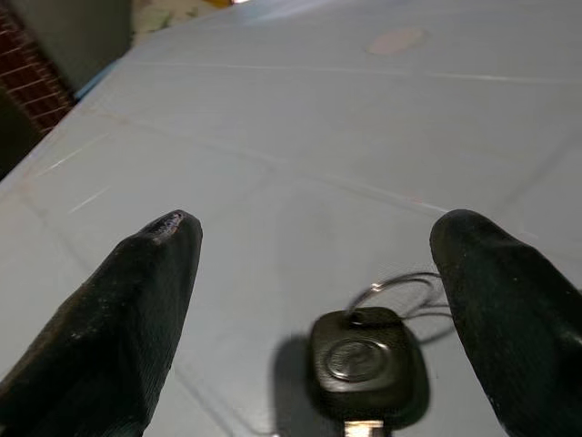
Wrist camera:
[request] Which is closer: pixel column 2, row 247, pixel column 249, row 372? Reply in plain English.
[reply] Should be pixel column 249, row 372.
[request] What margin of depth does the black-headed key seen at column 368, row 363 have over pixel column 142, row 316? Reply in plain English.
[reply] Approximately 47 mm.
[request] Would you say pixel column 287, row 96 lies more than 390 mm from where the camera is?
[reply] no
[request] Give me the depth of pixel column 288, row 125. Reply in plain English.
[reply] That's 262 mm.
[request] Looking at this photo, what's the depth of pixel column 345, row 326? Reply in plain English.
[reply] That's 124 mm.
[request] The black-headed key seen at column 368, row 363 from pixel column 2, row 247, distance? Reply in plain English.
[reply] 277 mm or so.
